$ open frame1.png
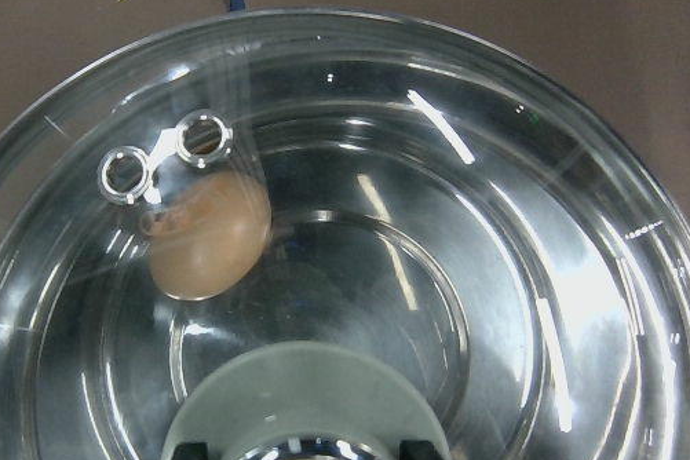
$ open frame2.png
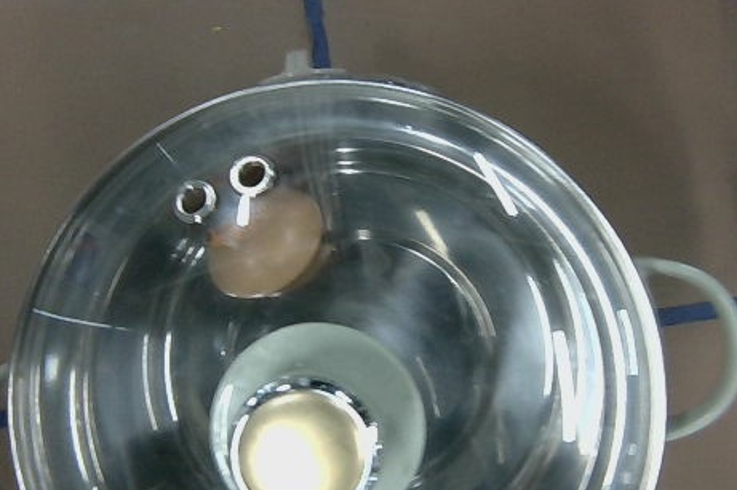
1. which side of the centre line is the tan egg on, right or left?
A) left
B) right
A) left
